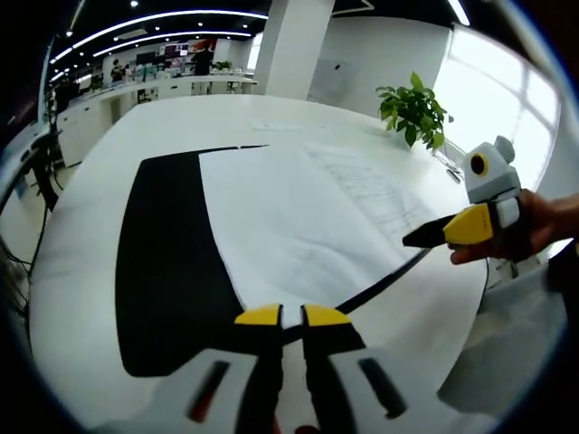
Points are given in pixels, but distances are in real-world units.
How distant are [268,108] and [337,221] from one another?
61.1 centimetres

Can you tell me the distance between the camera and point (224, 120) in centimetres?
44.9

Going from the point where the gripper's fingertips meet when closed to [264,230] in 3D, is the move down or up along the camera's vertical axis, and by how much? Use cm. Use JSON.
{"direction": "up", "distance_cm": 4.5}

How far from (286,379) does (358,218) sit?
0.658ft

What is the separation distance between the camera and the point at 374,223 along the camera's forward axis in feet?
0.77

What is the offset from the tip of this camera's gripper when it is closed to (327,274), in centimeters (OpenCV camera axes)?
(2.9, -0.5, 5.5)

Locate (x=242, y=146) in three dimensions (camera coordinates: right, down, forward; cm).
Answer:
(-9.3, -13.4, 33.8)

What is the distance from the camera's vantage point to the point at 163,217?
0.588 feet

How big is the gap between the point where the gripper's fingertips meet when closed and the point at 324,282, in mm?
55

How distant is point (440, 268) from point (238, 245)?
281 mm

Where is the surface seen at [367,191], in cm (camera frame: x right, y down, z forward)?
(12.4, -4.2, 29.4)

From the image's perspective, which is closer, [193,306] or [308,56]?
[193,306]

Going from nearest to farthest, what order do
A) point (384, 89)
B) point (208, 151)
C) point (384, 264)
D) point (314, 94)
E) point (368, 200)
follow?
point (384, 264) < point (368, 200) < point (208, 151) < point (384, 89) < point (314, 94)

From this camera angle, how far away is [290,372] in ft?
0.34

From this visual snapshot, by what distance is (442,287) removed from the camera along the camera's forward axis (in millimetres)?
188

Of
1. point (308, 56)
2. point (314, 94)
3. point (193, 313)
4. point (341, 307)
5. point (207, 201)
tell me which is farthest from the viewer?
point (314, 94)

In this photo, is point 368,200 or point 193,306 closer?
point 193,306

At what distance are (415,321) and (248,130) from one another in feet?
1.57

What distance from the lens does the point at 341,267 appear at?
17.9cm

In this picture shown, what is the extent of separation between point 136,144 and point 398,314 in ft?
1.76

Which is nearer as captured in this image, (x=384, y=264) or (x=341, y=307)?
(x=341, y=307)

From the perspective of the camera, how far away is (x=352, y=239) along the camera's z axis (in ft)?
0.68

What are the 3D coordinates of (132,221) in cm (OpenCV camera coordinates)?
(-18.2, 0.6, 16.2)

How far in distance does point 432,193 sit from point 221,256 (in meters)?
0.54

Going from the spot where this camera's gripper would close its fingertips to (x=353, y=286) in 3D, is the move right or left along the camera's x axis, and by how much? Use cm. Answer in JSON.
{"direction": "right", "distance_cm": 5.4}

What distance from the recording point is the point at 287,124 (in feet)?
1.67

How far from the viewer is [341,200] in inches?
10.21
